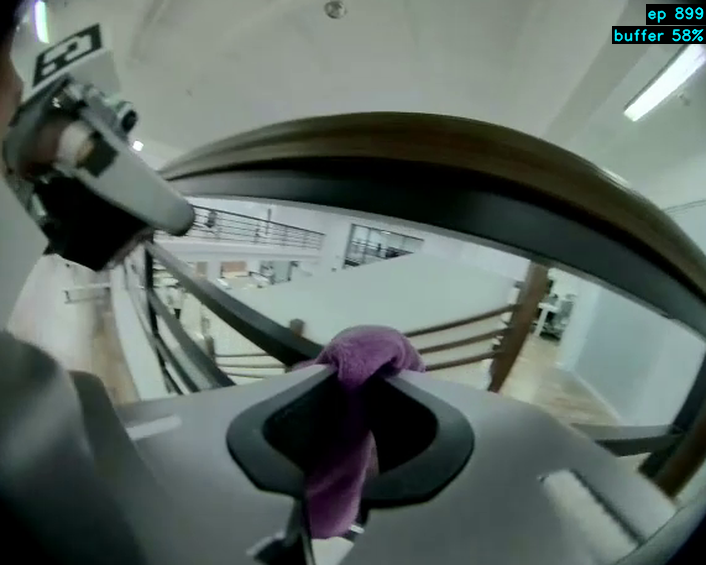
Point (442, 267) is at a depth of five feet.
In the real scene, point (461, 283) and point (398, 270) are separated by two feet, point to point.
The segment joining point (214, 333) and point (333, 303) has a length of nine feet.
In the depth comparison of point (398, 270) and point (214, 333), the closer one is point (398, 270).
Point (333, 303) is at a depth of six feet.
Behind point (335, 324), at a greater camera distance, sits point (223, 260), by eight feet.
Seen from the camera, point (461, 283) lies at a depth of five feet.
